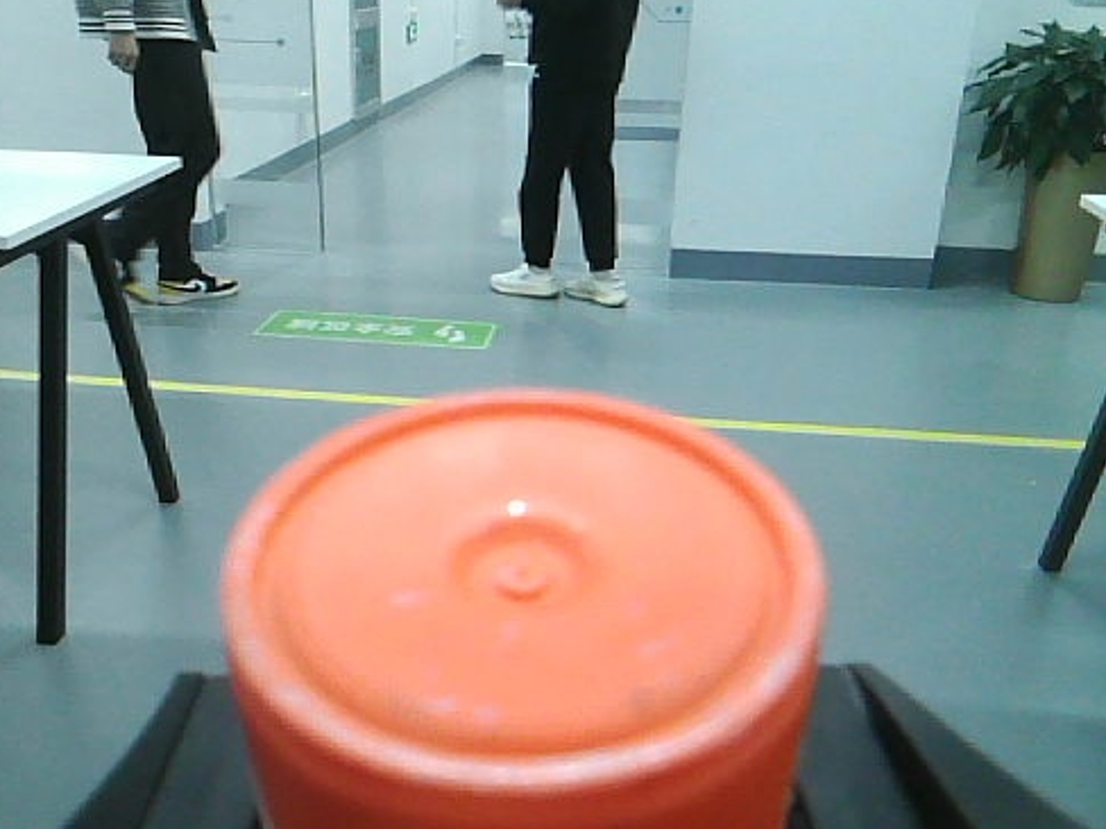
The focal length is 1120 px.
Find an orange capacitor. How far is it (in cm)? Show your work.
Position in the image: (522, 612)
Edge pixels: (241, 704), (807, 704)
Size in the image = 807 - 241 = 566 px
Actual size ~ 3.8 cm
Depth = focal length * actual size / size in the image = 1120 * 3.8 / 566 = 7.5 cm
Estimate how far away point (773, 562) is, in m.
0.08
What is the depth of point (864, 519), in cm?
244.2
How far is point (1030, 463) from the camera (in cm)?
272.1
